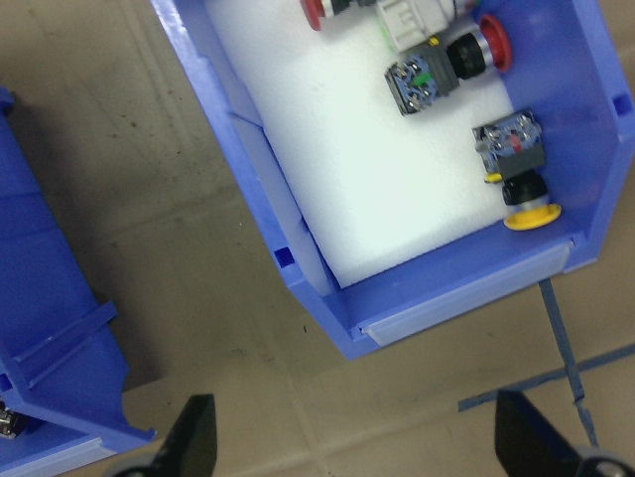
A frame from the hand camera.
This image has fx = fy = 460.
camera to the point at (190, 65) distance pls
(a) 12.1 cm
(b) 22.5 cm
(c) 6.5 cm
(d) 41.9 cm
b
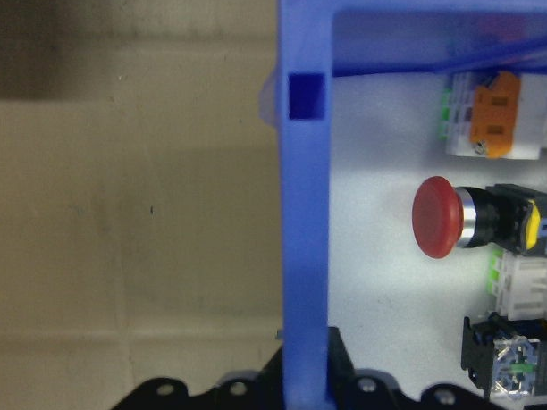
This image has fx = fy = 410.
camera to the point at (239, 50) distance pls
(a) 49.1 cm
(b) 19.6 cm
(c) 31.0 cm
c
